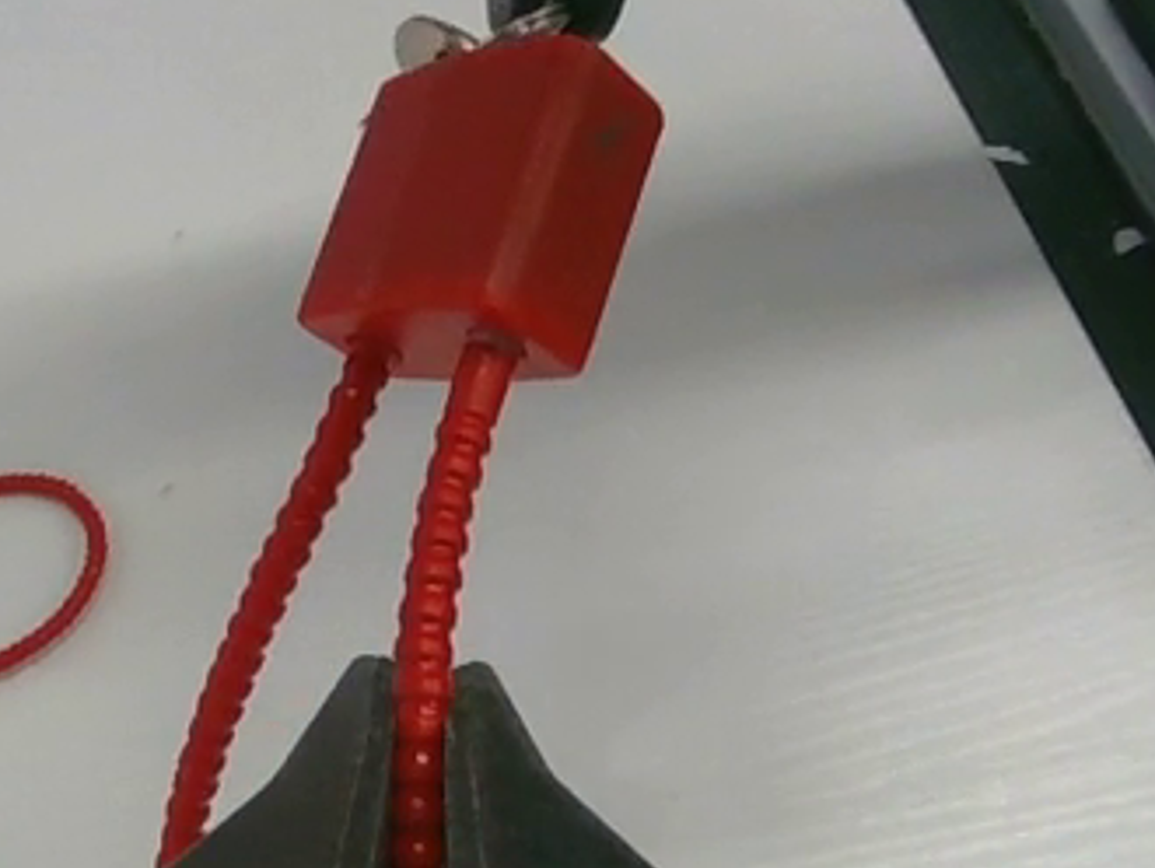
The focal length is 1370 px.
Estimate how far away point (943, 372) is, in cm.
35.5
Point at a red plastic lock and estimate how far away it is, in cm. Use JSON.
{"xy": [484, 215], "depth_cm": 13.3}
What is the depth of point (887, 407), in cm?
35.2
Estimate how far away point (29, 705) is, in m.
0.348
